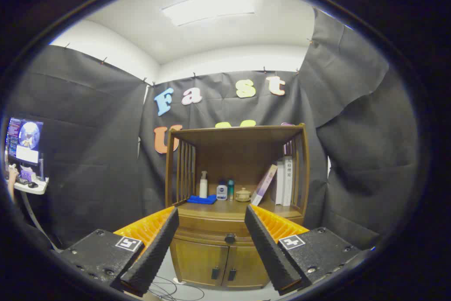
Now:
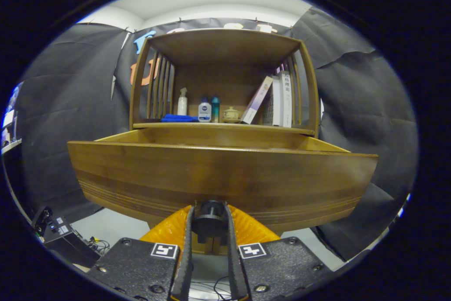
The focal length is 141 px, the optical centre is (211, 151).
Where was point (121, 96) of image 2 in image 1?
[146, 157]
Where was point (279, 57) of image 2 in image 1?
[284, 138]
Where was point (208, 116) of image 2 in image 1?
[224, 196]
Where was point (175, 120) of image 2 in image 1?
[198, 202]
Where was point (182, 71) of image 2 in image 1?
[202, 152]
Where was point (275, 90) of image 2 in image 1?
[279, 175]
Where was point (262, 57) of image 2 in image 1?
[269, 140]
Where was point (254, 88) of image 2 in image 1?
[262, 171]
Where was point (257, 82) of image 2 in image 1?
[265, 162]
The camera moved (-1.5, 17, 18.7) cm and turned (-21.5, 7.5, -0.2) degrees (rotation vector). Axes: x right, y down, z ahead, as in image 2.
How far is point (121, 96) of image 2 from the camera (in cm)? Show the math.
Same point in image 1: (146, 157)
Lens distortion: too large to triangulate
Estimated depth ≈ 92.1 cm
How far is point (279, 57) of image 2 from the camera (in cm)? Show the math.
Same point in image 1: (284, 138)
Lens distortion: too large to triangulate
Estimated depth ≈ 42.0 cm
